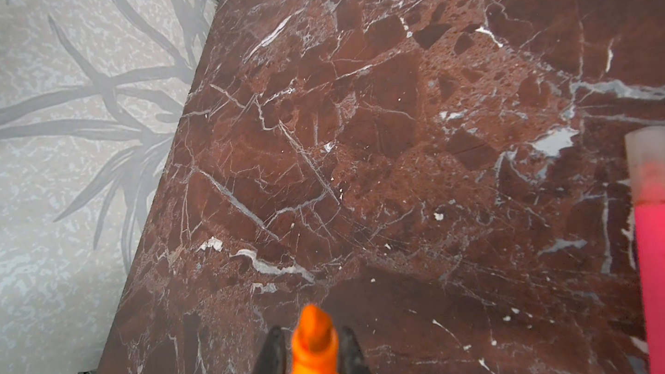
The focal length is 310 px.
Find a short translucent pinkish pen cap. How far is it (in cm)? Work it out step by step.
Location: (649, 147)
Edge pixels: (647, 127), (656, 202)
Apparent span = √((656 - 647)² + (202 - 127)²) = 76 px
Physical span ≈ 3.5 cm
Distance = focal length × physical span / apparent span = 310 × 3.5 / 76 = 14.3 cm
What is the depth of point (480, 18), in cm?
24.2
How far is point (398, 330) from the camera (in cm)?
20.8
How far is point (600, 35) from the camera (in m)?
0.19
